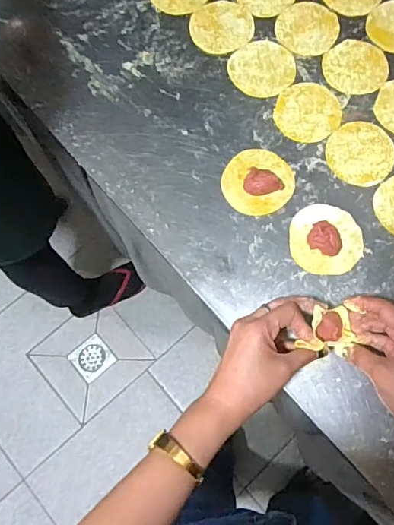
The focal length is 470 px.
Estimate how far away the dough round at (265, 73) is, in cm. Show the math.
Endpoints: (226, 69), (296, 69)
True size ≈ 9.0 cm
Size in pixels = 296 − 226 = 70 px
Distance = focal length × true size ÷ size in pixels = 470 × 9.0 ÷ 70 = 60.4 cm
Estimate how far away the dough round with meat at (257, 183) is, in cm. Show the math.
Endpoints: (220, 183), (295, 183)
True size ≈ 8.7 cm
Size in pixels = 295 − 220 = 75 px
Distance = focal length × true size ÷ size in pixels = 470 × 8.7 ÷ 75 = 54.5 cm
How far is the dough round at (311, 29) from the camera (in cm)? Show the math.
Endpoints: (274, 29), (340, 29)
True size ≈ 8.7 cm
Size in pixels = 340 − 274 = 66 px
Distance = focal length × true size ÷ size in pixels = 470 × 8.7 ÷ 66 = 62.0 cm
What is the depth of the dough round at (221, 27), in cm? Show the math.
Endpoints: (188, 27), (254, 27)
True size ≈ 8.8 cm
Size in pixels = 254 − 188 = 66 px
Distance = focal length × true size ÷ size in pixels = 470 × 8.8 ÷ 66 = 62.7 cm
